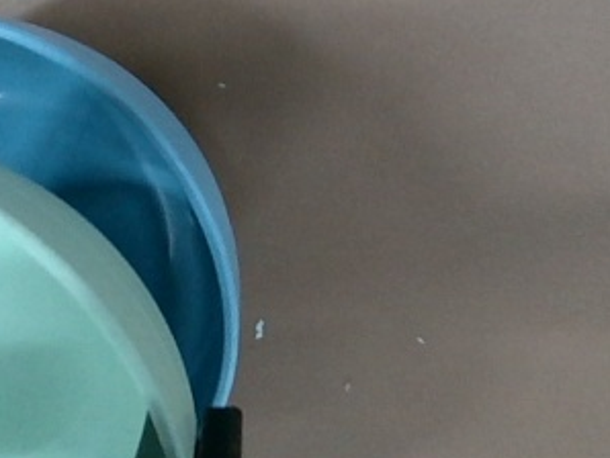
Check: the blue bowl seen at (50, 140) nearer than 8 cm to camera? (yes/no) no
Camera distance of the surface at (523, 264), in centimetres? 21.2 cm
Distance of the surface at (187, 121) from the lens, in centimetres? 20.7 cm
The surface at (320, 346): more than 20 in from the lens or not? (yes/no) no
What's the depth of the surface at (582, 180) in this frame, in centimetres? 20.1 cm
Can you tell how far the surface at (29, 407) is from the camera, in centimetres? 18.0 cm
